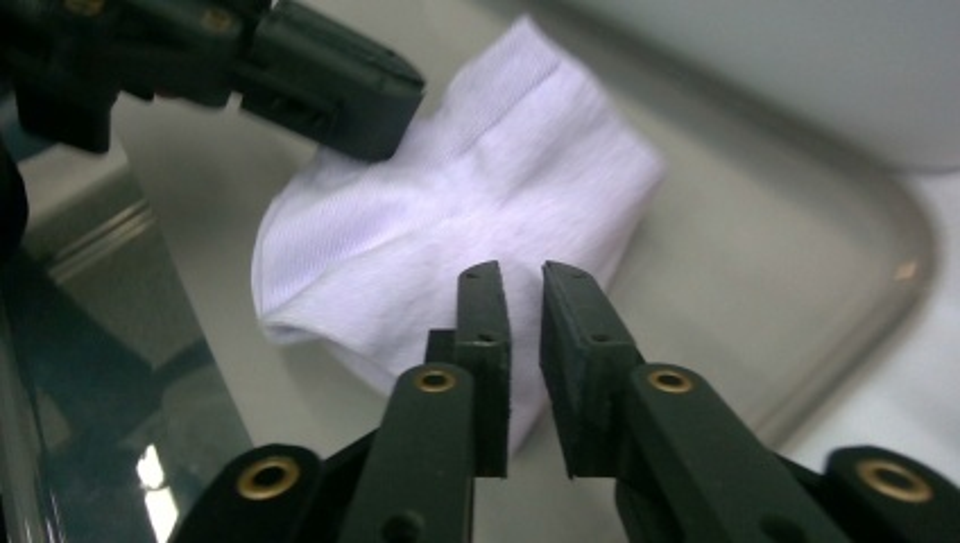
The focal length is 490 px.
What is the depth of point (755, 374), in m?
0.12
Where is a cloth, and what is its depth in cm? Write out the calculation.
Location: (515, 184)
Edges: (367, 381), (547, 39)
Size in the image = √((547 - 367)² + (381 - 39)²) = 386 px
Physical size ≈ 8.6 cm
Depth = focal length · physical size / size in the image = 490 · 8.6 / 386 = 10.9 cm
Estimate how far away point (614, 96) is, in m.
0.17
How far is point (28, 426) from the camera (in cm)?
14.3
